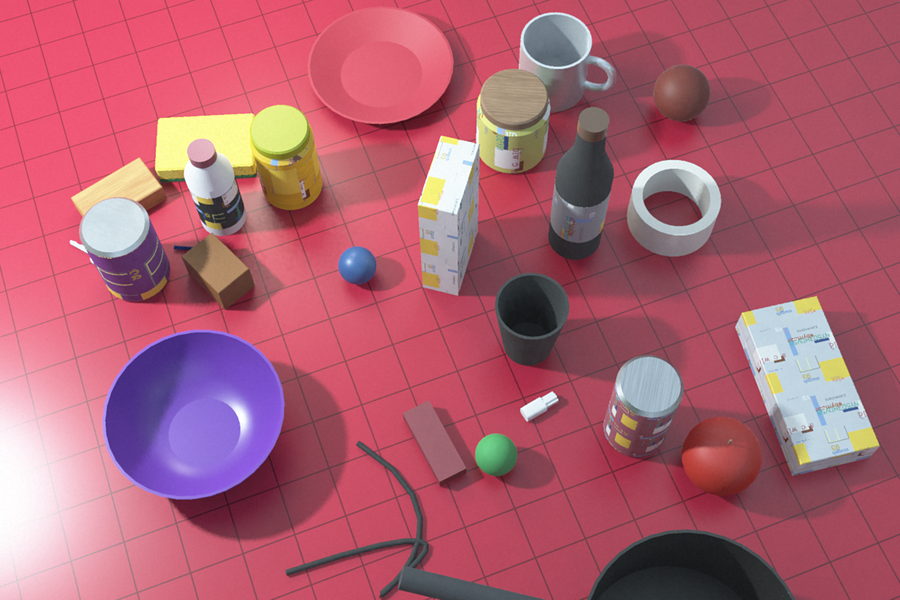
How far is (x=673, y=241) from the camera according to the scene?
133.8 centimetres

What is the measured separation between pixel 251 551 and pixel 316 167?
43.1cm

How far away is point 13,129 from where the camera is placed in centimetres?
145.5

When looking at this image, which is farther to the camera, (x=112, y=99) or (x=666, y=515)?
(x=112, y=99)

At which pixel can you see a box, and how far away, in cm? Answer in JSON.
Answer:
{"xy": [806, 386], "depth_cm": 125.5}

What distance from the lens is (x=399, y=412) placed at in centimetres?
128.6

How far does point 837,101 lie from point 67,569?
103.0 cm

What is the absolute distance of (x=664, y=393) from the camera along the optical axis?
116.3cm

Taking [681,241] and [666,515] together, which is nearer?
[666,515]

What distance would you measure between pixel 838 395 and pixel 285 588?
60.1 cm

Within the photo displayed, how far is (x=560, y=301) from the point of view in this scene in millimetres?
1259

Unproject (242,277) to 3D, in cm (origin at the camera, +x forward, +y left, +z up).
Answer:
(132.2, 22.8, 2.5)

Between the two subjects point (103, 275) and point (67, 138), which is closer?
point (103, 275)

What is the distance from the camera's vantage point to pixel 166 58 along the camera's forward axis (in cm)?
150.2

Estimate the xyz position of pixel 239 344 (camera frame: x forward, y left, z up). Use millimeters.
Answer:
(1262, 221, -47)

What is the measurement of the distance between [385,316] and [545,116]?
0.948ft

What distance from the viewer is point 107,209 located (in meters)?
1.275

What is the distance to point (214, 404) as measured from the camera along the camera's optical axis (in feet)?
4.226

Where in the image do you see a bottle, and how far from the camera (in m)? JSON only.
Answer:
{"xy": [214, 188], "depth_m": 1.300}
